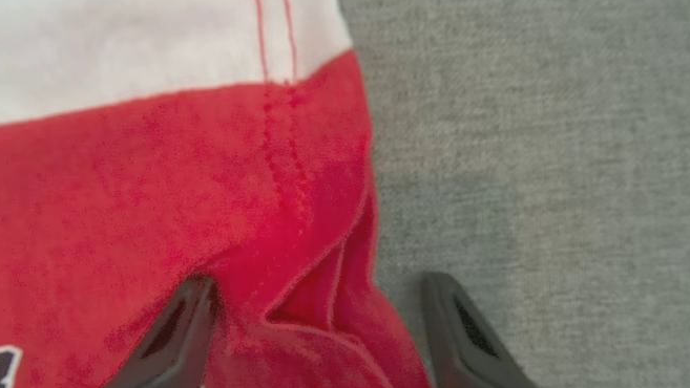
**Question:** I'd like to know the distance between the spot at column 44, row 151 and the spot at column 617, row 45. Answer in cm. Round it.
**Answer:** 11

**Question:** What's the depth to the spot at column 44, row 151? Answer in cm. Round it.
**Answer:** 10

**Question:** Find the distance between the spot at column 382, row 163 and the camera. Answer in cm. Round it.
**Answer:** 10

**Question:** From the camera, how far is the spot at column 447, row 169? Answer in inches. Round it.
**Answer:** 4

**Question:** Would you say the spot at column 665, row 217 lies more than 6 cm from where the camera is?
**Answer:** yes

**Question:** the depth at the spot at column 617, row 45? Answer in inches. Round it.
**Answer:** 4

